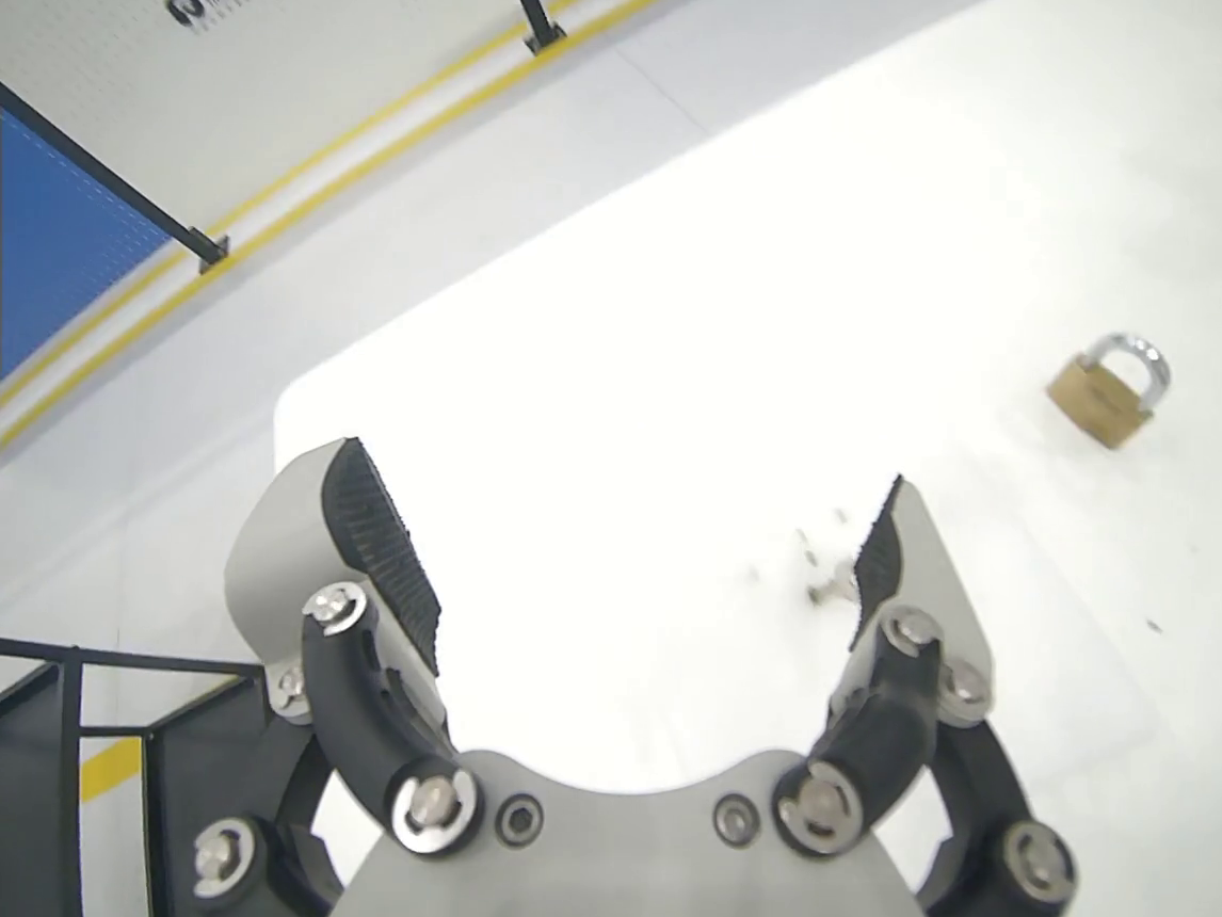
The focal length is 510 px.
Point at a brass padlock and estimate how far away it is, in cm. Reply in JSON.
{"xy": [1092, 396], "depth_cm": 24.7}
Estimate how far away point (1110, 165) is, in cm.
31.3
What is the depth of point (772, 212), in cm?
37.1
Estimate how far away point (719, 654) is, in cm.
27.2
